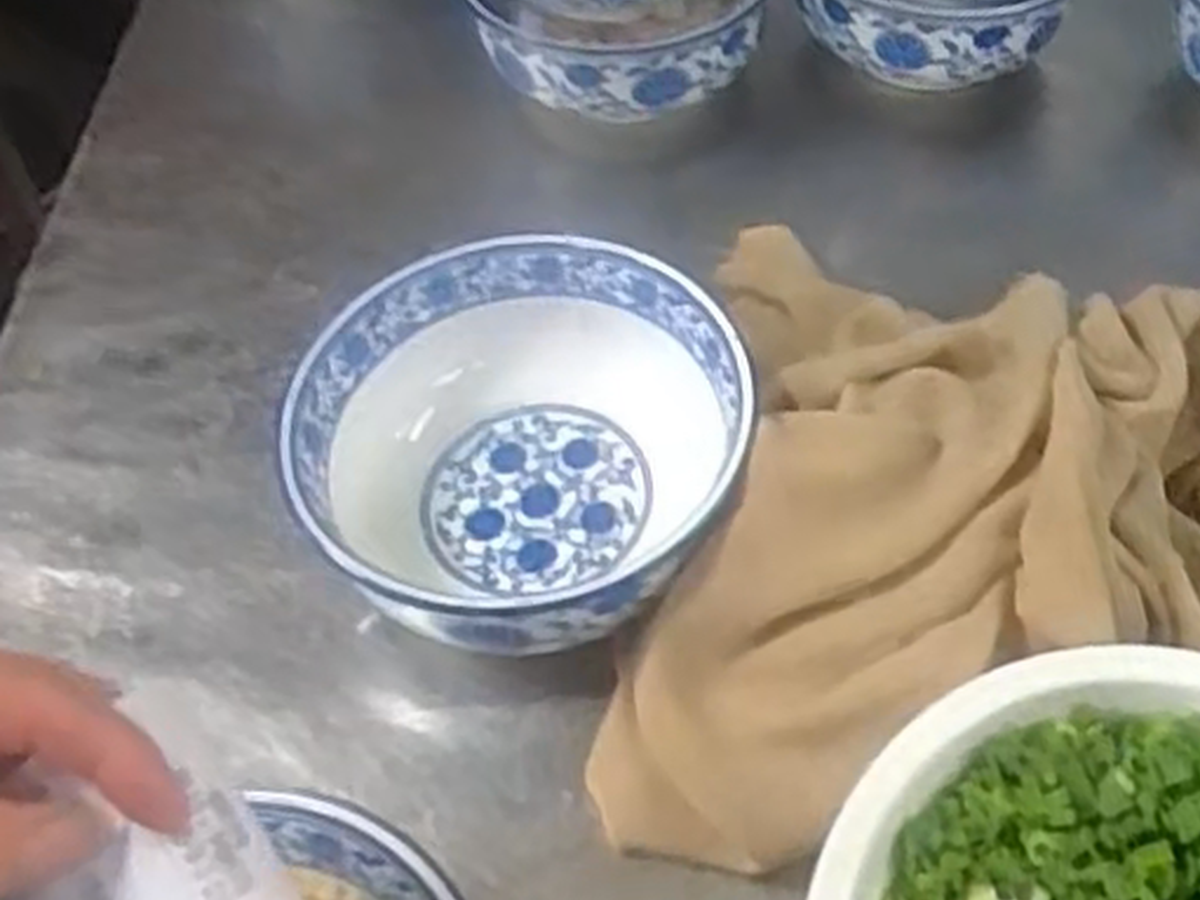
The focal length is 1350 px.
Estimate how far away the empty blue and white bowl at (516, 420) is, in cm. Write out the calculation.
Edge pixels: (276, 444), (750, 444)
Actual size ≈ 18.4 cm
Size in pixels = 750 - 276 = 474 px
Depth = focal length · actual size / size in pixels = 1350 · 18.4 / 474 = 52.4 cm
